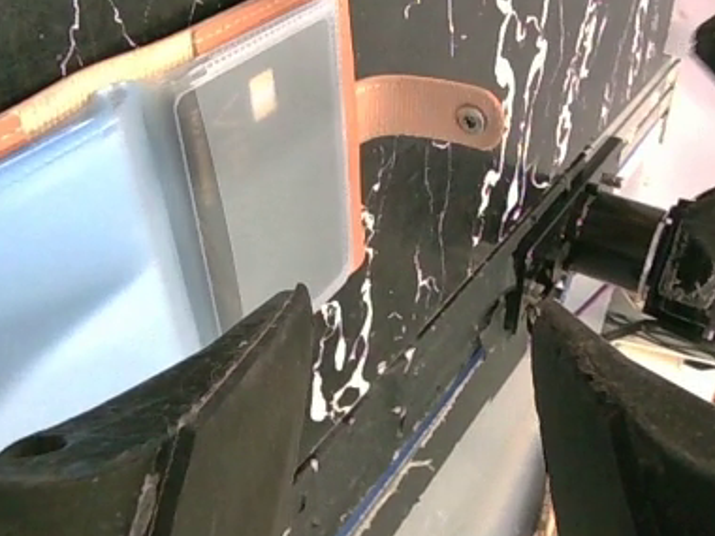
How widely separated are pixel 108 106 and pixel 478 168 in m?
0.227

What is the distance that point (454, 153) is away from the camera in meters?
0.314

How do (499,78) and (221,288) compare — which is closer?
(221,288)

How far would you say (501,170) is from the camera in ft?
1.218

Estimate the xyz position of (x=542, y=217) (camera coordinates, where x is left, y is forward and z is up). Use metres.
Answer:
(-0.120, 0.468, 0.033)

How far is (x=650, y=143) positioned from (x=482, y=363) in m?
0.383

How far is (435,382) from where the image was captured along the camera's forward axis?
391 millimetres

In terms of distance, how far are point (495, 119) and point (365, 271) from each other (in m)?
0.085

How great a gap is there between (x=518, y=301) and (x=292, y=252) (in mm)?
288

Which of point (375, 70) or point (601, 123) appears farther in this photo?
point (601, 123)

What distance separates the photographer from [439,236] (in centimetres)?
32.9

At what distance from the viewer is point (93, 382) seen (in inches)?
6.30

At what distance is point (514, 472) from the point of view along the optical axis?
0.652 m

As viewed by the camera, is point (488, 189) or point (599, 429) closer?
point (599, 429)

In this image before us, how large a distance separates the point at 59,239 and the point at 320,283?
0.101 meters

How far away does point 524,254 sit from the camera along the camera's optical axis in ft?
1.455

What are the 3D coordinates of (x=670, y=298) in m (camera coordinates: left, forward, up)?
(-0.202, 0.461, -0.020)

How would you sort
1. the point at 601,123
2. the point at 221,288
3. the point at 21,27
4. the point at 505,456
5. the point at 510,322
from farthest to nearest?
the point at 505,456
the point at 601,123
the point at 510,322
the point at 221,288
the point at 21,27

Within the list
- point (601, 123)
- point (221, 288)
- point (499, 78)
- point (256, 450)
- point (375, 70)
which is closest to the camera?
point (256, 450)

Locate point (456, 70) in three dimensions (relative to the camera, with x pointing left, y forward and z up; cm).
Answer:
(-4.0, 28.8, 7.9)

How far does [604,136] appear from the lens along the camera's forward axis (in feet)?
1.782

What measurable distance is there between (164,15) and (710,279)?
39.1cm

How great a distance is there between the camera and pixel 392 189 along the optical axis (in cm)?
27.5
